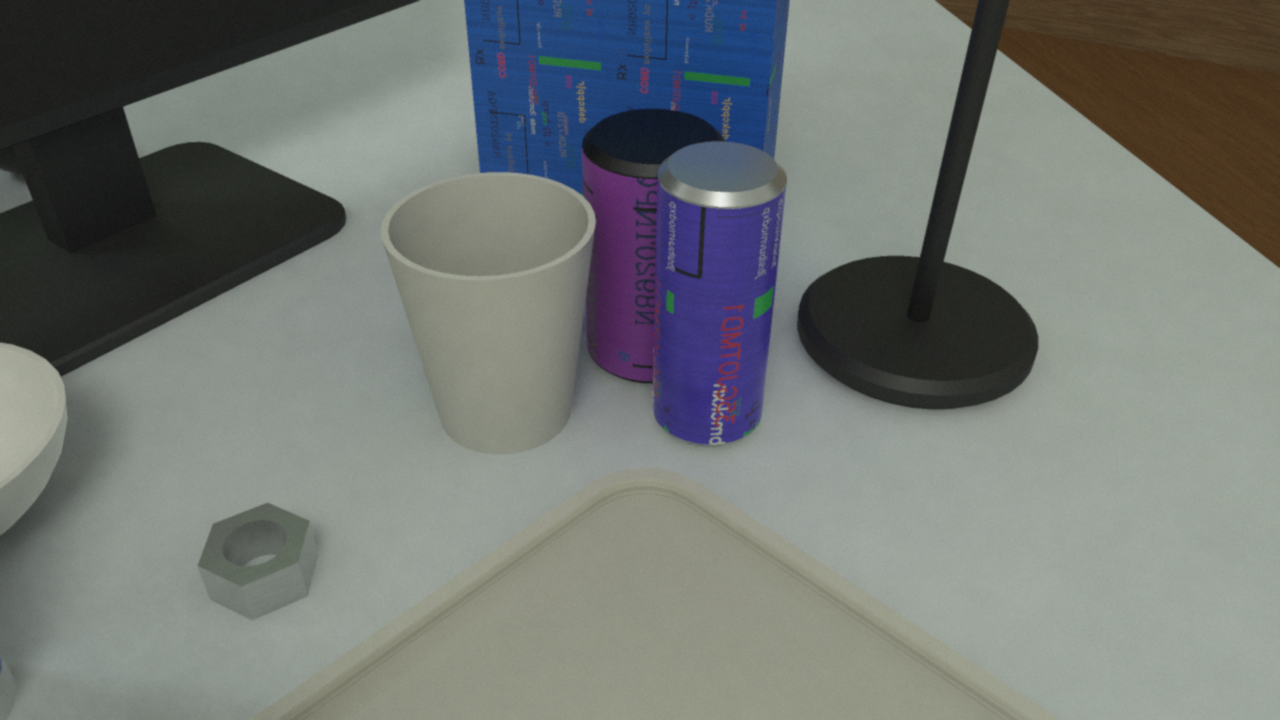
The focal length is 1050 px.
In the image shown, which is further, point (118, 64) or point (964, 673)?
point (118, 64)

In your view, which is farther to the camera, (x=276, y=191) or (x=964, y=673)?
(x=276, y=191)

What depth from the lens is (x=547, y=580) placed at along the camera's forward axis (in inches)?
16.64

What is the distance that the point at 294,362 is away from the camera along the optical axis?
0.539 metres

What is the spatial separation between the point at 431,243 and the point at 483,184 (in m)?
0.036

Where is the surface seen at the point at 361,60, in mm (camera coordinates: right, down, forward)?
(-229, -246, 859)

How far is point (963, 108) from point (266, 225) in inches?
16.00

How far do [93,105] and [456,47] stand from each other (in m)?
0.367

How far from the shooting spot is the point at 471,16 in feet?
1.758

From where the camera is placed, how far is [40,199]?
58.9 centimetres

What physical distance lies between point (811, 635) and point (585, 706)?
91mm

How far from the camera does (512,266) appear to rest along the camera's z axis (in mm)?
503

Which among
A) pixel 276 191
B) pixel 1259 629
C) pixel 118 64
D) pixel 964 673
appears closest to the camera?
pixel 964 673

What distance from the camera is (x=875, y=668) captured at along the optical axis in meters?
0.391

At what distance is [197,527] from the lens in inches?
17.62

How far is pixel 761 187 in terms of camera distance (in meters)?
0.414

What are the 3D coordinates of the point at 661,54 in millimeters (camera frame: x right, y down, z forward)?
(11, -153, 523)

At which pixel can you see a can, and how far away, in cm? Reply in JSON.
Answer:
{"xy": [715, 289], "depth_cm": 43.3}

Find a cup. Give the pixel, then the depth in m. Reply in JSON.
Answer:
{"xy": [496, 323], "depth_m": 0.428}
